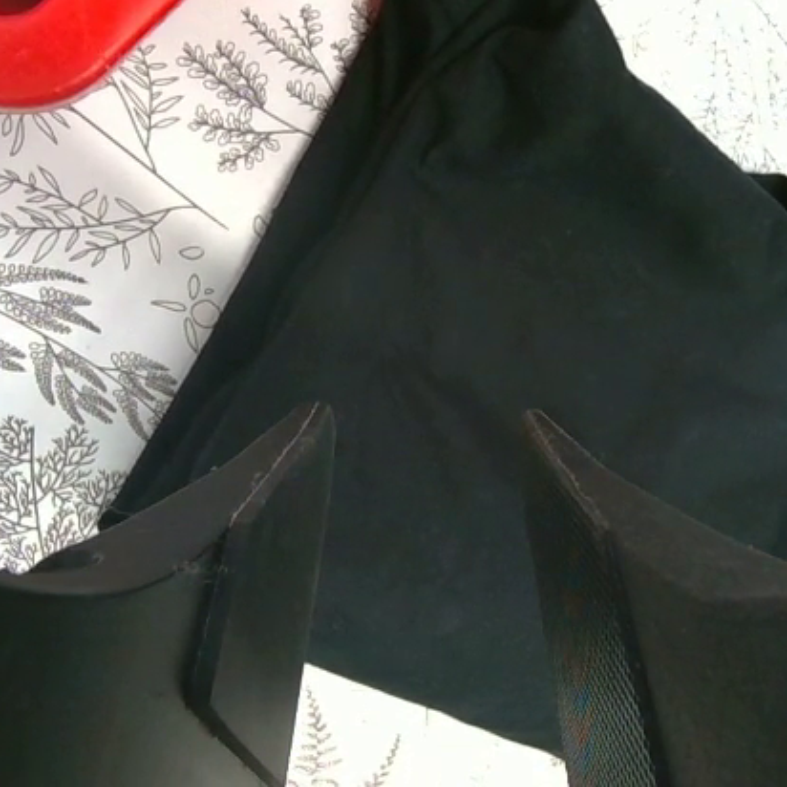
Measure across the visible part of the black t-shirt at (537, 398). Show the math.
Physical span ≈ 21.9 cm
Edge pixels: (356, 679), (705, 138)
Span in the image = √((705 − 356)² + (679 − 138)²) = 644 px
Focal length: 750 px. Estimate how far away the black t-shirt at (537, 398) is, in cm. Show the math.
Distance from the camera = focal length × physical span ÷ span in the image = 750 × 21.9 ÷ 644 = 25.5 cm
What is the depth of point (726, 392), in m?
0.28
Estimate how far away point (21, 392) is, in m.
0.20
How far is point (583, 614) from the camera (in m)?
0.09
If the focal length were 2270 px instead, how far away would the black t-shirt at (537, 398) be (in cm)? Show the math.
Distance from the camera = focal length × physical span ÷ span in the image = 2270 × 21.9 ÷ 644 = 77.2 cm
